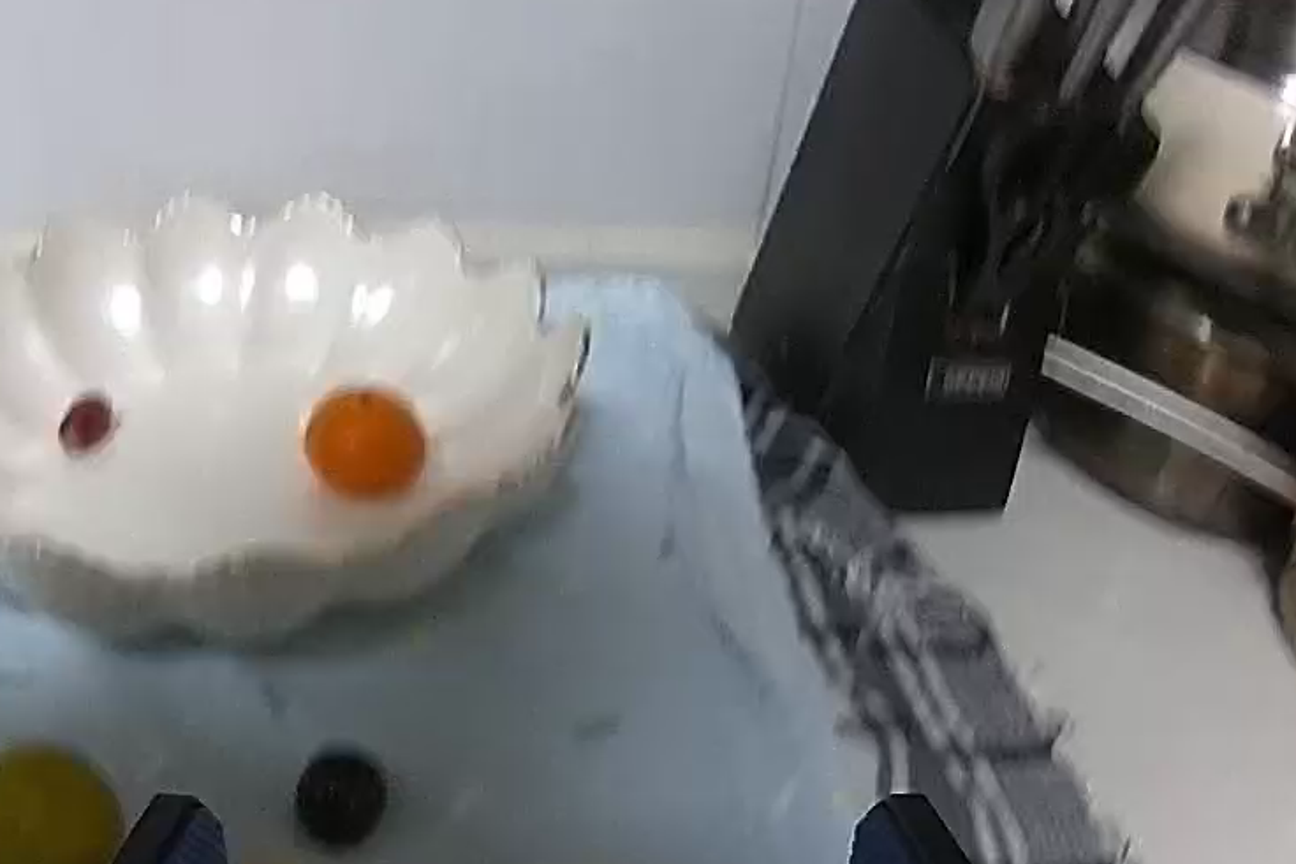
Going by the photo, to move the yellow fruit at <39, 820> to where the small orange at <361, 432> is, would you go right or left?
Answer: Right.
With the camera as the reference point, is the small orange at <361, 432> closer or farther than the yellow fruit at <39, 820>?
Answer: Farther.
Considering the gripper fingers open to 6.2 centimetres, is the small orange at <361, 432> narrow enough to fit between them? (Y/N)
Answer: Y.
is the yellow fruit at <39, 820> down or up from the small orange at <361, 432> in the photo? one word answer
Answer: Down.
